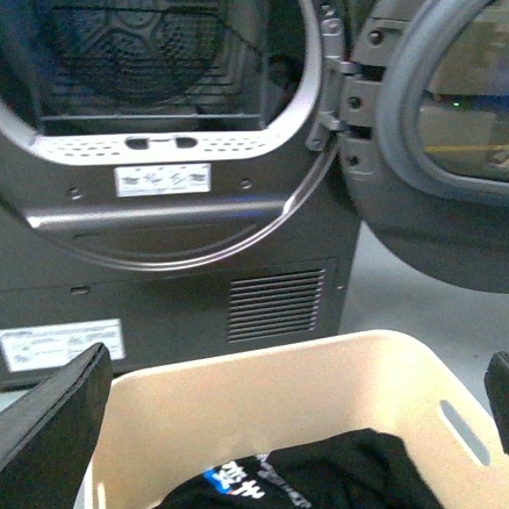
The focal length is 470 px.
Which horizontal and vertical shift centers the end effector on the black garment at (312, 503)? 1.9 inches right; 14.2 inches down
How far must I push the gripper forward so the fingertips line up with the black garment at (312, 503)? 8.2 inches
